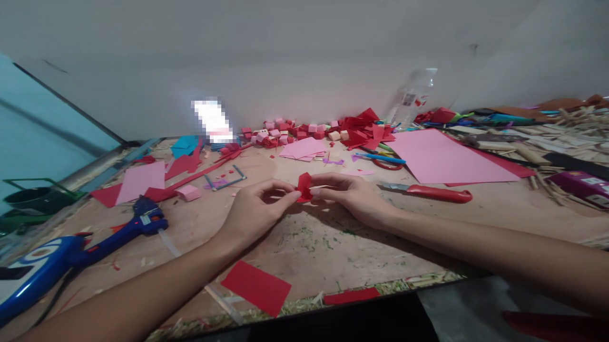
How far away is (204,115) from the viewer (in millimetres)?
507

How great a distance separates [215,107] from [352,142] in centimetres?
48.4

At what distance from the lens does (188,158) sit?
436 mm

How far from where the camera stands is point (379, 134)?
49.3cm

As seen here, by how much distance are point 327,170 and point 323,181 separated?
0.123 m

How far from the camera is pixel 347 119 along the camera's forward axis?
521mm

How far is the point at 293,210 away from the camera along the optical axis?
280 mm

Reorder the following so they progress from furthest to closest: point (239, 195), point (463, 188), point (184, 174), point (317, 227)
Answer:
1. point (184, 174)
2. point (463, 188)
3. point (317, 227)
4. point (239, 195)

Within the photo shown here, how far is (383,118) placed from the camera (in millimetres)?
588

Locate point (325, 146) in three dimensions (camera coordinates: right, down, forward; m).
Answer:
(0.067, -0.105, 0.468)

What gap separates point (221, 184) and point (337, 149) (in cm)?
33.7

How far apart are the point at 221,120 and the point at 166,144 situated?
8.71 inches

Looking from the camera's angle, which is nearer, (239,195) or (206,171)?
(239,195)

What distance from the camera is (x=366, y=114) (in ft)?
1.715

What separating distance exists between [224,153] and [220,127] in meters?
0.146

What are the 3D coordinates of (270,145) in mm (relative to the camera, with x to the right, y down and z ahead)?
(-103, -111, 470)

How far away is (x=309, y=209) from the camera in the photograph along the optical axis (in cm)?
28.4

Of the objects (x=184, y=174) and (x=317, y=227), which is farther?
(x=184, y=174)

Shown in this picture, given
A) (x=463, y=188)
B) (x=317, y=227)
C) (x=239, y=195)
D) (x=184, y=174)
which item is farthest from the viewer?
(x=184, y=174)

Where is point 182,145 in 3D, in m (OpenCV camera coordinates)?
(-0.382, -0.111, 0.472)

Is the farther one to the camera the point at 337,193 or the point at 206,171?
the point at 206,171

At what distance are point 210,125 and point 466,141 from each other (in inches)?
32.55

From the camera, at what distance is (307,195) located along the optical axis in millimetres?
265
